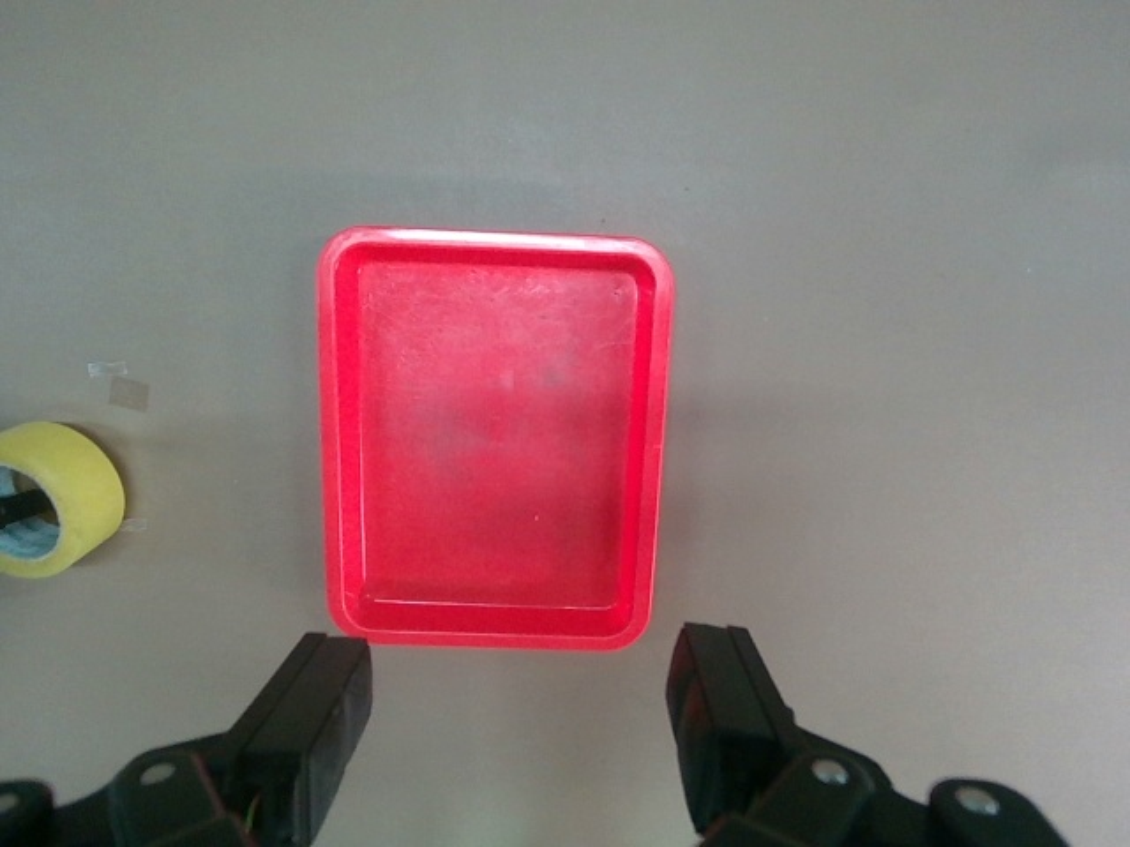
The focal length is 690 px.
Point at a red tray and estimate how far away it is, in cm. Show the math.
Position in the image: (491, 362)
Opposite edges: (484, 644), (496, 233)
Span in the image = √((496 - 484)² + (644 - 233)²) = 411 px
Actual span ≈ 33.1 cm
Depth = focal length × actual span / span in the image = 690 × 33.1 / 411 = 55.6 cm
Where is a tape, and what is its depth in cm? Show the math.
Position in the image: (60, 459)
Opposite edges: (61, 426), (61, 570)
Span in the image = 570 - 426 = 144 px
Actual span ≈ 11.3 cm
Depth = focal length × actual span / span in the image = 690 × 11.3 / 144 = 54.1 cm
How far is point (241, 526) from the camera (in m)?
0.573
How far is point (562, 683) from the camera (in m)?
0.604
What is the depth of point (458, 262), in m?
0.525
